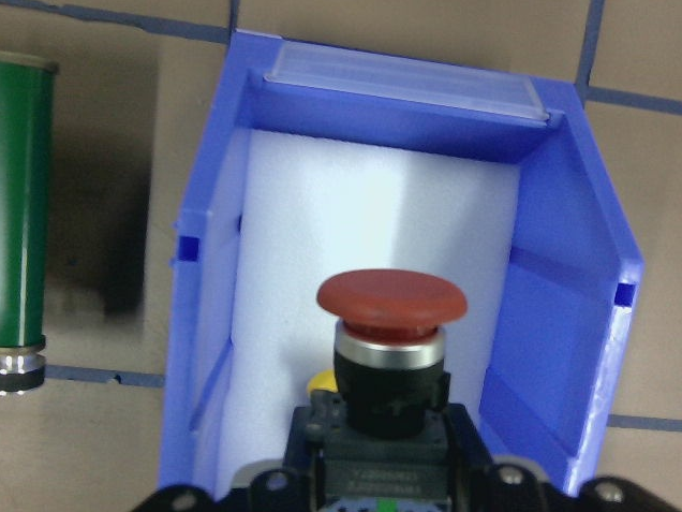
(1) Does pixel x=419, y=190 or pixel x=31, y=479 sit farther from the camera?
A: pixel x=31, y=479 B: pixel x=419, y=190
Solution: A
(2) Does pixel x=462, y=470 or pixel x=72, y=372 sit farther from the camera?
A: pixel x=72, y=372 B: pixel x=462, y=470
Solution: A
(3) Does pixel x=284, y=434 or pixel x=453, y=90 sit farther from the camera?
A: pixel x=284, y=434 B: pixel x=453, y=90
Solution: A
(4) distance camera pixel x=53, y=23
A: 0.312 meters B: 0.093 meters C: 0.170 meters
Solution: A
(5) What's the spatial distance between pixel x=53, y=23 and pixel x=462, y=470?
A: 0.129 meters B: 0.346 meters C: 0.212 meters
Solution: B
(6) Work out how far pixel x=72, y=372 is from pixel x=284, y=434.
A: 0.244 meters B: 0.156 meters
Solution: B
